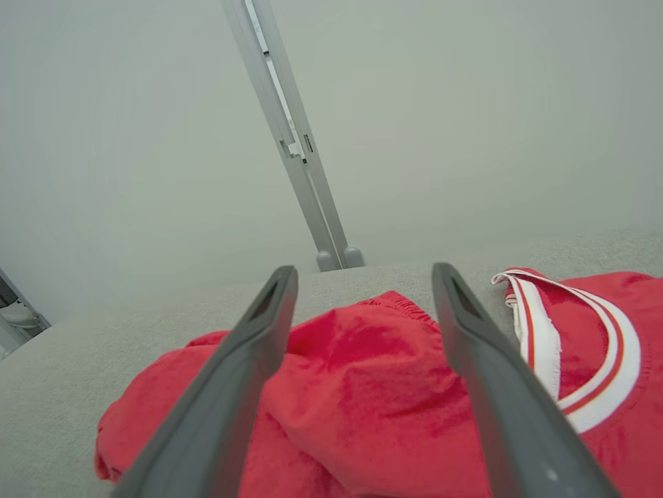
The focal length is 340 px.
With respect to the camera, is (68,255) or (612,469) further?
(68,255)

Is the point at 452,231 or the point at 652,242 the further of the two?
the point at 452,231

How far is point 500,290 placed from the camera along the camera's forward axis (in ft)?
1.024

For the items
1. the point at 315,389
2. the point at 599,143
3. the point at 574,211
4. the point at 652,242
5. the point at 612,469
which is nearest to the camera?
the point at 612,469

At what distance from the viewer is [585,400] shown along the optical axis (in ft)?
0.575

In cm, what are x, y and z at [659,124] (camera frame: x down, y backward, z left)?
(-21.9, -54.1, -57.3)

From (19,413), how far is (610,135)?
3.105ft

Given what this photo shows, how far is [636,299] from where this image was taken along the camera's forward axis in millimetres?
220

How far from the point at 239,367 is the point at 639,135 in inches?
30.60

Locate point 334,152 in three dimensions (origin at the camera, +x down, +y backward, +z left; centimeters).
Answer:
(-19.6, -69.1, -0.7)

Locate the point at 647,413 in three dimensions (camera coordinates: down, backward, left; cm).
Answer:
(8.6, -16.1, -16.4)

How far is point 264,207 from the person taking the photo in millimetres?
788

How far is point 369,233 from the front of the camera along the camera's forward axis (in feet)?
2.514

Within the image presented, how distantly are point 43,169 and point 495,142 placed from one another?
1037 mm

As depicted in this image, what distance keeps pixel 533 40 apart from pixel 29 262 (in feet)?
4.492

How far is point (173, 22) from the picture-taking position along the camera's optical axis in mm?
634

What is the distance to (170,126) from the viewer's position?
2.410ft

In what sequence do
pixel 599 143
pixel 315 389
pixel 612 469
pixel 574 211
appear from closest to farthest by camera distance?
pixel 612 469, pixel 315 389, pixel 599 143, pixel 574 211

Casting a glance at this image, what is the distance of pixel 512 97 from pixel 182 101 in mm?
635

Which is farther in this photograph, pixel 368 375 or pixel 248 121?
pixel 248 121

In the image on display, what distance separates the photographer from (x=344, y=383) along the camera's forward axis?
196mm

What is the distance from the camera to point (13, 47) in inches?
28.04

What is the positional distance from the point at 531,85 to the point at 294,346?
0.591 m
